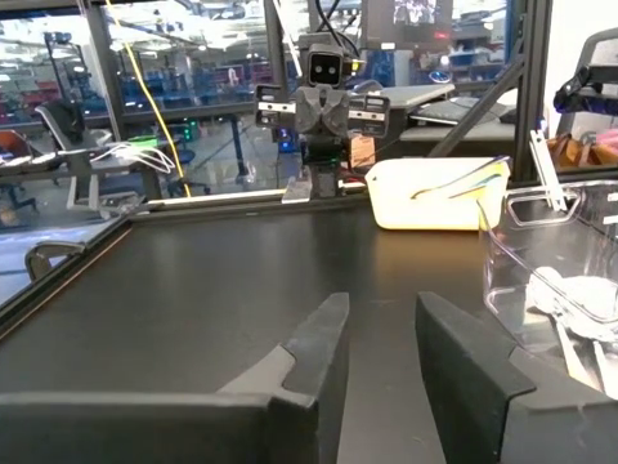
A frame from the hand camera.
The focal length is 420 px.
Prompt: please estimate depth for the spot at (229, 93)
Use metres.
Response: 3.54m

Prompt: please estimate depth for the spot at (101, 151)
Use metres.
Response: 2.25m

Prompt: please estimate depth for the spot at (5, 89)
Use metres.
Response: 3.51m

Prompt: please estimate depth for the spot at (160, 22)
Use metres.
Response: 3.39m

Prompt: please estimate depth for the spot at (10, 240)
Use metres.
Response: 3.62m

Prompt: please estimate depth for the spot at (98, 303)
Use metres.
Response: 0.51m

